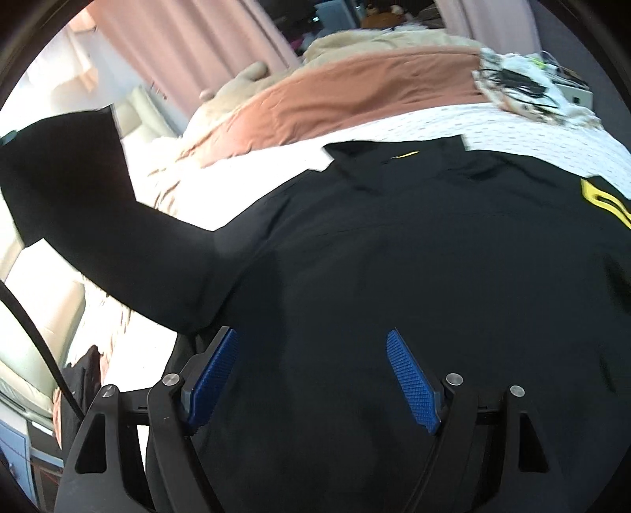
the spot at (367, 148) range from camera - 0.370 m.
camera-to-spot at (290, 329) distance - 0.219 m.
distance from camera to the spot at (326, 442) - 0.142 m.
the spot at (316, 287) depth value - 0.235 m.
